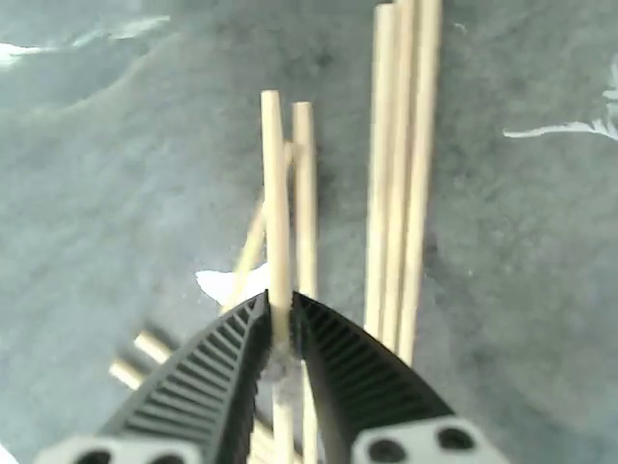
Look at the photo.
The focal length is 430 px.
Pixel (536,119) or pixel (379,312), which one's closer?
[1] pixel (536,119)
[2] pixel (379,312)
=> 1
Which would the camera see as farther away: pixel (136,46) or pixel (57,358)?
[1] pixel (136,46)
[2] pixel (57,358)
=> 2
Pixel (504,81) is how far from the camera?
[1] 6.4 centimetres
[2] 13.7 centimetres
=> 2
